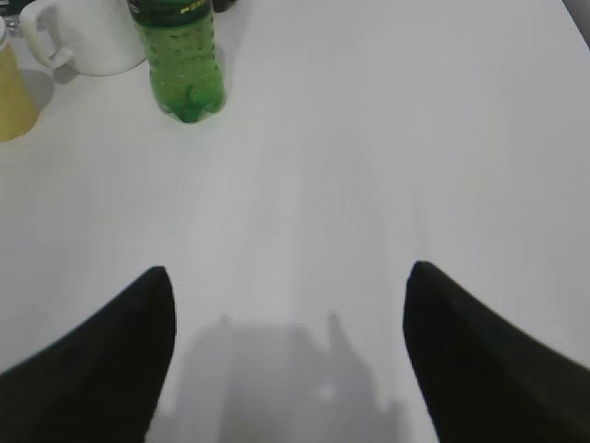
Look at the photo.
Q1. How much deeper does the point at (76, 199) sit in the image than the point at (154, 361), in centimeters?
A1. 19.8 centimeters.

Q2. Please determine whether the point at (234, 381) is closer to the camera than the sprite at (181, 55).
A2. Yes.

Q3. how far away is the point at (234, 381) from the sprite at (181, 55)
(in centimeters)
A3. 20.4 centimeters.

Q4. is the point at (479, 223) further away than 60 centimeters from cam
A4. No.

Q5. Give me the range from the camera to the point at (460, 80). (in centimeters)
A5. 38.1 centimeters.

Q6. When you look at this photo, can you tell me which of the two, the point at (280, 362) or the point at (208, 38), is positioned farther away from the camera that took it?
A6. The point at (208, 38).

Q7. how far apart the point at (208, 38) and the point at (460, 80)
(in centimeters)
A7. 21.1 centimeters.

